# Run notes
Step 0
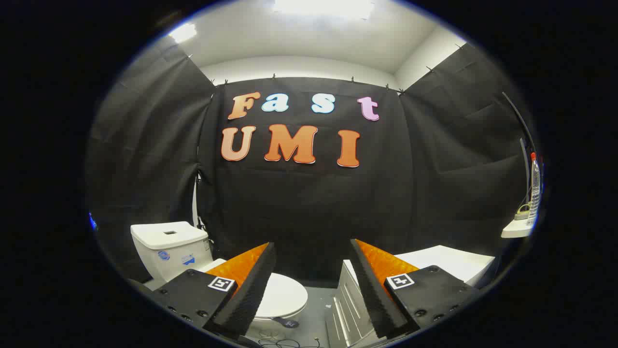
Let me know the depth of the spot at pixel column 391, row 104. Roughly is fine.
Approx. 1.12 meters
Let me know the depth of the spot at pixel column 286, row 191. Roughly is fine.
Approx. 1.09 meters
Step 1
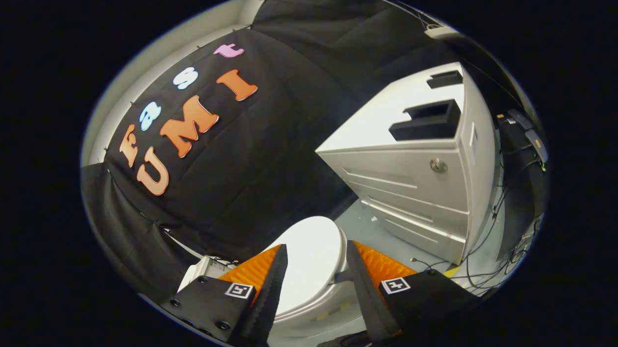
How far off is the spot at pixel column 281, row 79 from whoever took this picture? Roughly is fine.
Approx. 0.88 meters
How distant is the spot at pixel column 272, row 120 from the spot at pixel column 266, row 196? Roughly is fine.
Approx. 0.57 meters
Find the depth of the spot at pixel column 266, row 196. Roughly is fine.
Approx. 1.05 meters
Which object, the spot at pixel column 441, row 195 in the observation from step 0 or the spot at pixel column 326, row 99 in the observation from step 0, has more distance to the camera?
The spot at pixel column 326, row 99 in the observation from step 0
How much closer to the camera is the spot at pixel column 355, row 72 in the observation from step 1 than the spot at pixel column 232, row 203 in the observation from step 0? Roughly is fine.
0.22 meters
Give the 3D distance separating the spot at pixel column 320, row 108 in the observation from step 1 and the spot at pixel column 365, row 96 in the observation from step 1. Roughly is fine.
Approx. 0.37 meters
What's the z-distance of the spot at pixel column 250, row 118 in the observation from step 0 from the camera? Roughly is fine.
Approx. 1.14 meters
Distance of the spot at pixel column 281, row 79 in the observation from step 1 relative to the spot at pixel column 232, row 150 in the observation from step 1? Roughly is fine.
Approx. 0.61 meters
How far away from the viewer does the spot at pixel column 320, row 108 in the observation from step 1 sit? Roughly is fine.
Approx. 1.00 meters
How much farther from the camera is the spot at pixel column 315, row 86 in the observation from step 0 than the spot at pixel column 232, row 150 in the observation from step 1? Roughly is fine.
0.23 meters
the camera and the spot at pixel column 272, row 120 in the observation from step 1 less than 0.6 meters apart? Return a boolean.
False
